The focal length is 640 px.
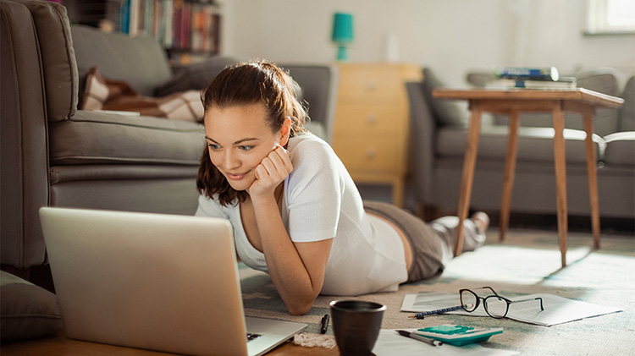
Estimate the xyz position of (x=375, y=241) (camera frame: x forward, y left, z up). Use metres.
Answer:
(1.52, -0.14, -0.15)

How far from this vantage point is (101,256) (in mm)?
989

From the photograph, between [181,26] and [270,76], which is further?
[181,26]

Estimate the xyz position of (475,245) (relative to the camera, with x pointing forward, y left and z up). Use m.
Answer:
(2.40, -0.59, -0.25)

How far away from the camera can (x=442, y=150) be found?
3.18 m

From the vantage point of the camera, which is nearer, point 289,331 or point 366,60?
point 289,331

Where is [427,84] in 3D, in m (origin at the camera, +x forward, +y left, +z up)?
(3.15, -0.54, 0.46)

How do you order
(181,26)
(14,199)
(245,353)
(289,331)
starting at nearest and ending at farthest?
(245,353) < (289,331) < (14,199) < (181,26)

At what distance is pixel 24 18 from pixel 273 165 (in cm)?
74

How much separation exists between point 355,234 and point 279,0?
3770 millimetres

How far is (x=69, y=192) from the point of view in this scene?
1.58m

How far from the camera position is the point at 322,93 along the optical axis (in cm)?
270

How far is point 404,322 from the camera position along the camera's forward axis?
4.25 ft

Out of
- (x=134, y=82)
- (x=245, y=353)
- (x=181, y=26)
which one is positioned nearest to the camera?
(x=245, y=353)

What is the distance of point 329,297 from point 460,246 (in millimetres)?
850

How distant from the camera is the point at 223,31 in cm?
466

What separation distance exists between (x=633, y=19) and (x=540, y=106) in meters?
2.26

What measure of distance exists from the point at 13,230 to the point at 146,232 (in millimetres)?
642

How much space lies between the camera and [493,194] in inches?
122

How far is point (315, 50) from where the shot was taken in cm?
480

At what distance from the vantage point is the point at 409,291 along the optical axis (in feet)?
5.44

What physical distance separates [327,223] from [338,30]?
3.30 metres

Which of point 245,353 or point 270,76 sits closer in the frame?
point 245,353
